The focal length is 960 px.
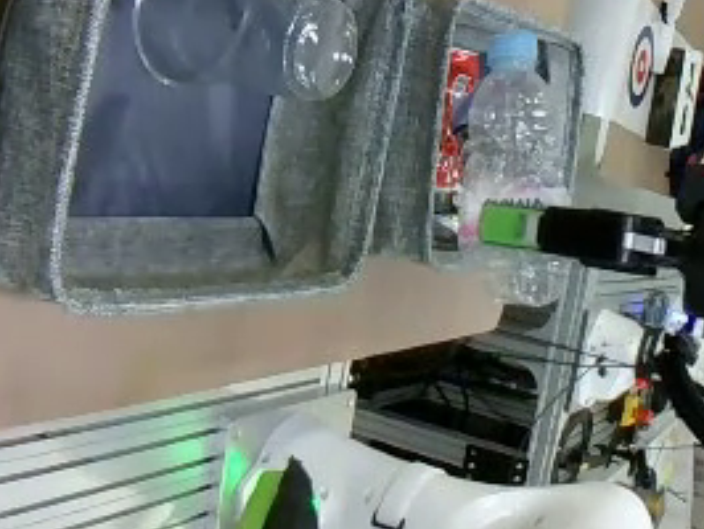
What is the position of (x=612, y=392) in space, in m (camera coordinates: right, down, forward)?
(0.578, 0.291, 2.082)

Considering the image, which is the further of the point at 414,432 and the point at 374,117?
the point at 414,432

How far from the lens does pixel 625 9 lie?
1878 mm

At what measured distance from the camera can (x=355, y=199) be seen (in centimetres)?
66.1

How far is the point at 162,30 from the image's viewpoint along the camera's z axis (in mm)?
550

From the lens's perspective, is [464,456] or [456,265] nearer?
[456,265]

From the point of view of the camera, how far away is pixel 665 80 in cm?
218.8

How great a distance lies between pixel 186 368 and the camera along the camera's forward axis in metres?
0.650

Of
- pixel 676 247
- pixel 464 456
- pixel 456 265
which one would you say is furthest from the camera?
pixel 464 456

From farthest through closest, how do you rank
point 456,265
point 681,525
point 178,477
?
point 681,525 > point 178,477 > point 456,265

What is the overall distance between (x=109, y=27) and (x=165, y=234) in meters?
0.140

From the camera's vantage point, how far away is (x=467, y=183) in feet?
2.780

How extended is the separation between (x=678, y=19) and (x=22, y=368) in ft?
6.729

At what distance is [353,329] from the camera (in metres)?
0.835

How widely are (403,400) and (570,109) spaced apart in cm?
160.1

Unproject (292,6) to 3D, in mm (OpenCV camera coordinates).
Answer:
(-44, -174, 639)

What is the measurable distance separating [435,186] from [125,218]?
0.857 ft

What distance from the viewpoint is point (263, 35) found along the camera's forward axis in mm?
627

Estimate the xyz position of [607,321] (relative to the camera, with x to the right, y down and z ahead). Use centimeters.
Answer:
(55.1, 12.6, 202.9)

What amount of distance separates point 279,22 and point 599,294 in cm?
151.2

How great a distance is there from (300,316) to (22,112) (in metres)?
0.362

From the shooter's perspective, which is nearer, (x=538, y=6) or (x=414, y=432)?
(x=538, y=6)

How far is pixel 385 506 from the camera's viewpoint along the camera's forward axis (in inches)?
36.23
